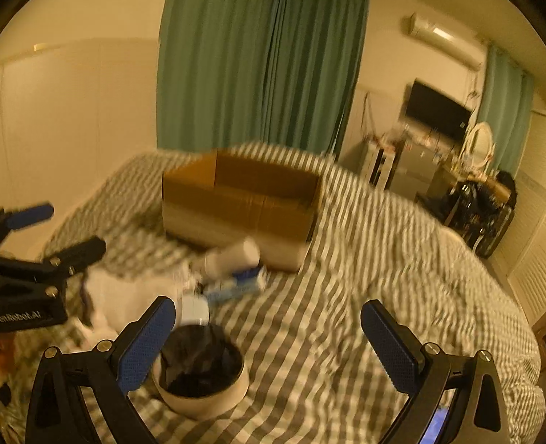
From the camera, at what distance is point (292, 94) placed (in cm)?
209.2

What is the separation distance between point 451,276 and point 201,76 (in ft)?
4.907

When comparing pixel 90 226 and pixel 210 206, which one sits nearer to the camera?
pixel 210 206

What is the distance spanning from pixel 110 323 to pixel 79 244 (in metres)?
0.076

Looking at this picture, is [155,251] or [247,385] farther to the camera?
[155,251]

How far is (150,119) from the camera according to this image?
84.1cm

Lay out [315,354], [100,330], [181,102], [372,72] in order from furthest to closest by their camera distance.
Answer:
[372,72], [181,102], [315,354], [100,330]

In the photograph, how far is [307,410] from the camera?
0.134 meters

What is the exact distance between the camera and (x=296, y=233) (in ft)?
0.896

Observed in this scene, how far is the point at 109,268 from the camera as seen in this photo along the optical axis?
0.230 m

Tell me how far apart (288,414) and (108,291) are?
0.607ft

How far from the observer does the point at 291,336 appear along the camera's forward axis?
0.198m

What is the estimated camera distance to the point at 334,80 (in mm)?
1917

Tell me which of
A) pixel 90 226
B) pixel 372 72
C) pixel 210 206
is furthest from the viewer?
pixel 372 72

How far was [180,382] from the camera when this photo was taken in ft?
0.471

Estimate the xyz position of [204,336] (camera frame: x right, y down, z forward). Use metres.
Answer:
(-0.057, 0.096, 0.165)

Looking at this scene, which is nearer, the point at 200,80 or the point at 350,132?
the point at 200,80

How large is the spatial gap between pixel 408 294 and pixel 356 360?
0.659ft

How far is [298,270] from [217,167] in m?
0.273

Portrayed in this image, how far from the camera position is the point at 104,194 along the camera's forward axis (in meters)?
0.487

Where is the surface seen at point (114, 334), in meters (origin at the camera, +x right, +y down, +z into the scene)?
(-0.131, 0.091, 0.134)

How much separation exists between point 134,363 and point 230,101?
181.2cm

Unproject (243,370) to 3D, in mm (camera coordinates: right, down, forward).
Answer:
(-23, 115, 147)
